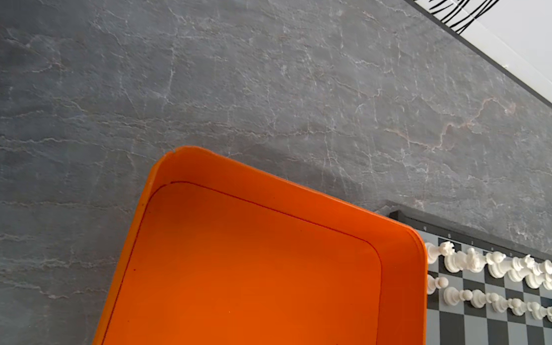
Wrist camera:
(1) Give me the range from the camera to point (478, 106). (Unit: cm) Answer in a sentence.
Solution: The camera is 40.0 centimetres from point (478, 106).
(2) Give the depth of the orange tray at (254, 283) relative to the camera. (Unit: cm) Tell me briefly.
Solution: Somewhere near 22.7 centimetres.
(3) what is distance of point (197, 216) to the camera
(Unit: cm) Tell me briefly.
Solution: Approximately 23.1 centimetres.
(4) What's the 3D distance point (75, 193) to the orange tray at (254, 283) (cm)? Answer in a sentence.
Solution: That's roughly 11.5 centimetres.
(5) Estimate the camera's range to point (303, 162). (Unit: cm) Tell me briefly.
Solution: About 27.9 centimetres.
(6) How far from the camera would you say point (423, 232) is (cm)? Tell me briefly.
Solution: 28.0 centimetres from the camera.
